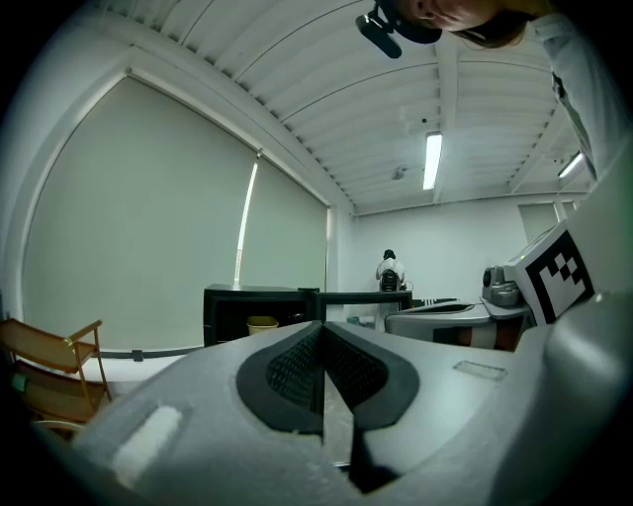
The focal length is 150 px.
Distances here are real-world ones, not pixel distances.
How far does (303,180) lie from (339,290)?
202.2cm

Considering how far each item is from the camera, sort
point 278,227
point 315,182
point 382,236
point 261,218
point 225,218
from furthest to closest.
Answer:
point 382,236, point 315,182, point 278,227, point 261,218, point 225,218

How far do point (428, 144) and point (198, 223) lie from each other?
2446mm

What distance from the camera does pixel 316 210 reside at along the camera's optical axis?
2.650 metres

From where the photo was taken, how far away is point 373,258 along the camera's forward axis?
3379 millimetres

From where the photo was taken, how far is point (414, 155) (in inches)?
72.80

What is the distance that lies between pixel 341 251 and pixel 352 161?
65.32 inches

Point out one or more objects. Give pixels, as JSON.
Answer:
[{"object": "container", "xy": [260, 323]}]

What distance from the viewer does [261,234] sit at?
1604 mm

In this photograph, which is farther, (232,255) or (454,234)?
(454,234)

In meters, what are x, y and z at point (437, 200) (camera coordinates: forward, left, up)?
(2.701, -2.649, 1.111)

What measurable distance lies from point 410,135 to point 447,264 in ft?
8.538

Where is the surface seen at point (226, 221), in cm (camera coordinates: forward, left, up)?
(124.6, 85.5, 26.2)

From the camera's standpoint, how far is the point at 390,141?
169.1 cm

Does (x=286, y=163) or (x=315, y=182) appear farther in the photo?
(x=315, y=182)

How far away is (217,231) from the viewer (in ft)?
3.839

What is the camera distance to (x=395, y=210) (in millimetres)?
3363

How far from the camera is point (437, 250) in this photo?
107.82 inches
